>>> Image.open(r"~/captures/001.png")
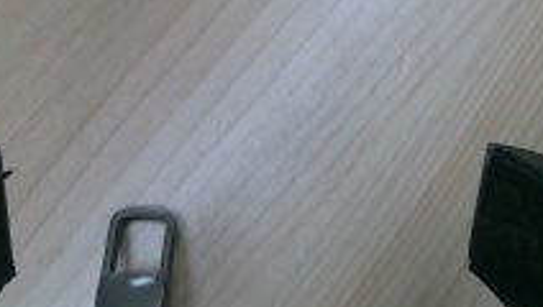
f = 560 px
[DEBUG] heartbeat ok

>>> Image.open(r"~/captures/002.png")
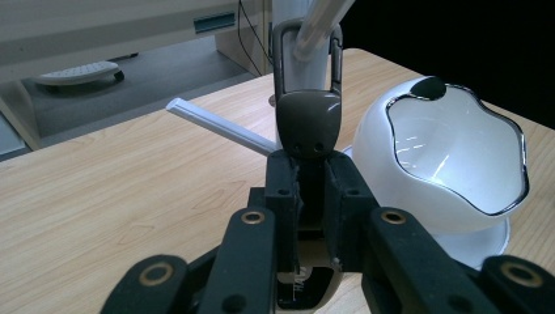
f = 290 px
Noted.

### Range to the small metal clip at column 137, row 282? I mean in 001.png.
16.2 cm.

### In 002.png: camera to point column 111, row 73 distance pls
165.5 cm.

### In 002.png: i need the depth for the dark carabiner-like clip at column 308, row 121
9.4 cm.

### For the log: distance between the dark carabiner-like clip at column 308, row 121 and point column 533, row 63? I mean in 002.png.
71.9 cm.

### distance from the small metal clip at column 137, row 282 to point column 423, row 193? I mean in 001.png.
8.9 cm.

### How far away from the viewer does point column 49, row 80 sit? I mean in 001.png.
18.4 cm.

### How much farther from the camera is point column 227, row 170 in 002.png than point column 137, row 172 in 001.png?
13.8 cm.

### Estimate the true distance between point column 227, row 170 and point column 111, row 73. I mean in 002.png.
169.9 cm.

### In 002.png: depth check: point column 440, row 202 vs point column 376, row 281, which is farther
Point column 440, row 202.

